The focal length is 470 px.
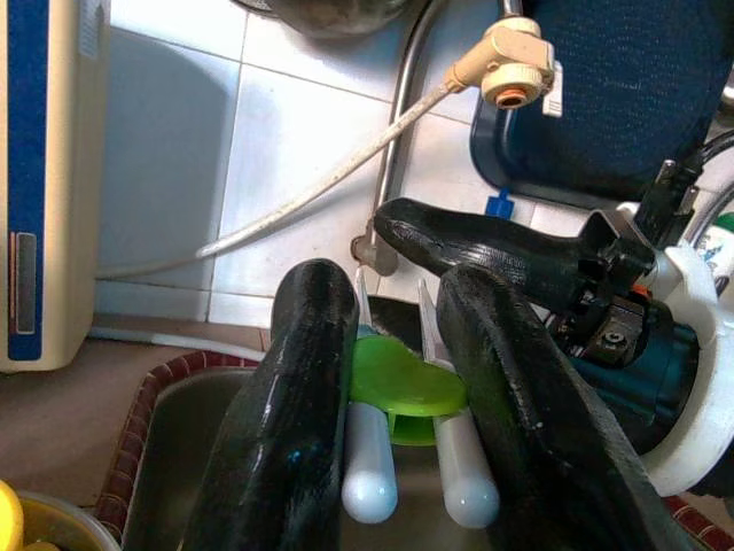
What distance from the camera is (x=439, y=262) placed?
152 mm

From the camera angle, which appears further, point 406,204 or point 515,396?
point 406,204

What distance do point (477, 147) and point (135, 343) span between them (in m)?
0.422

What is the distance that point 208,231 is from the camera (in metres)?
0.480

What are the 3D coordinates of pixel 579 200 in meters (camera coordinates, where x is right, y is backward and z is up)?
(0.255, -0.565, 0.091)

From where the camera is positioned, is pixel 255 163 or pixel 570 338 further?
pixel 255 163

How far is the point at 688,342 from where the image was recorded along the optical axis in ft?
0.428

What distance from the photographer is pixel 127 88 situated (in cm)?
42.9

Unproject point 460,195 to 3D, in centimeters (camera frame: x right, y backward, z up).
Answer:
(10.9, -56.6, 9.7)

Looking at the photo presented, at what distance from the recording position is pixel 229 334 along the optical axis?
491 mm

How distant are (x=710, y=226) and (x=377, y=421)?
2.451ft

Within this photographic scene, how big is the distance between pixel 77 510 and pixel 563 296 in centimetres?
22.1

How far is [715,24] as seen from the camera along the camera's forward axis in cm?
54.3

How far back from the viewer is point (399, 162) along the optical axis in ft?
1.735

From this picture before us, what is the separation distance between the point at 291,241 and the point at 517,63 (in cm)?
28.8

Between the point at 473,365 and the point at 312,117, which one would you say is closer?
the point at 473,365

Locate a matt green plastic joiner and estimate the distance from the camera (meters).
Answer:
(403, 385), 0.083 meters

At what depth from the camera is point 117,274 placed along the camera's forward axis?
45.8 cm
